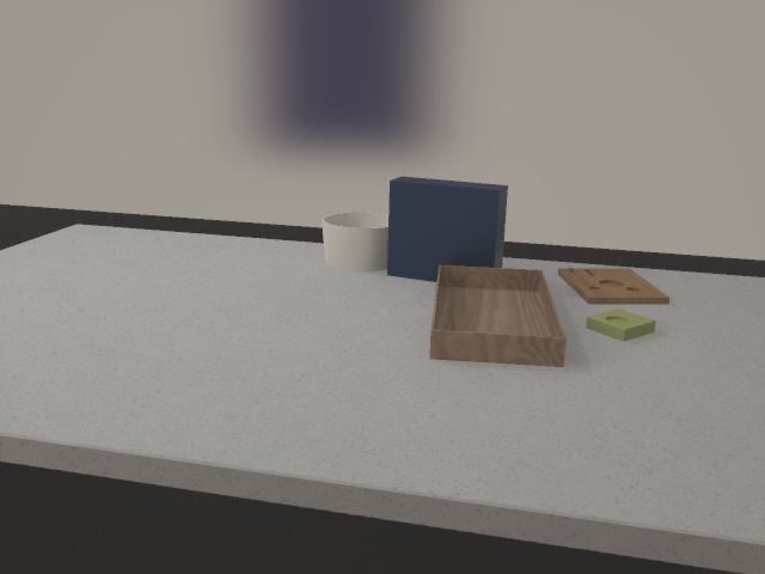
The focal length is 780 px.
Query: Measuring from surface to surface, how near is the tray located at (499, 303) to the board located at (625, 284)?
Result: 5.4 centimeters
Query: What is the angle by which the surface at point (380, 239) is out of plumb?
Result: 4°
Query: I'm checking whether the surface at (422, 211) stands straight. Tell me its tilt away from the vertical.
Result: 0°
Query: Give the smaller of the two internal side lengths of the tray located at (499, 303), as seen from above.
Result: 14.4 centimeters
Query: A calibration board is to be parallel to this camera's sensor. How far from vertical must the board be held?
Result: 17°
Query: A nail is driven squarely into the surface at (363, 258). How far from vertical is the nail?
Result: 83°
